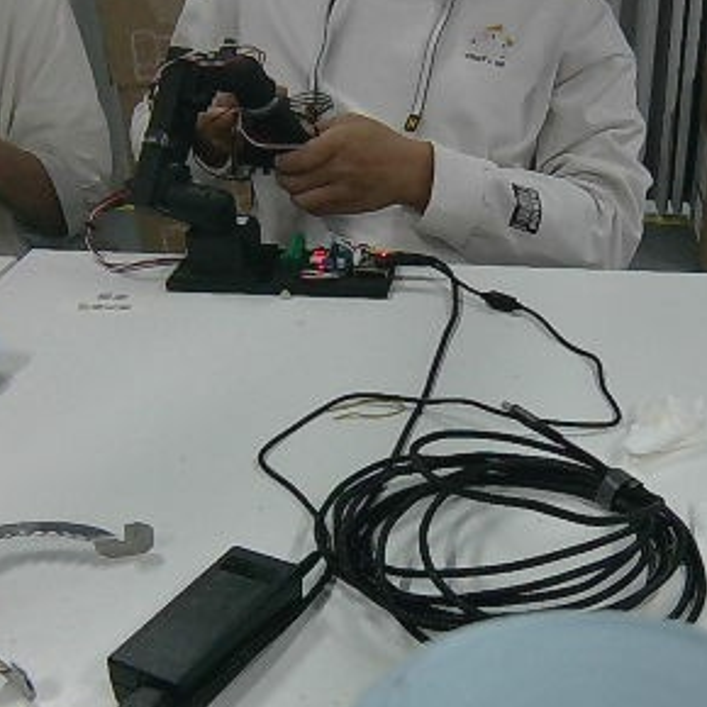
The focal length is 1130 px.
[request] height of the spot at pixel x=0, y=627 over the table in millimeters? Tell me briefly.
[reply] It's 0mm up.
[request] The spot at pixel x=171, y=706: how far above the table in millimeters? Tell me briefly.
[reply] It's 18mm up.
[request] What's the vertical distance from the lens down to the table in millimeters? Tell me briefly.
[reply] It's 412mm up.
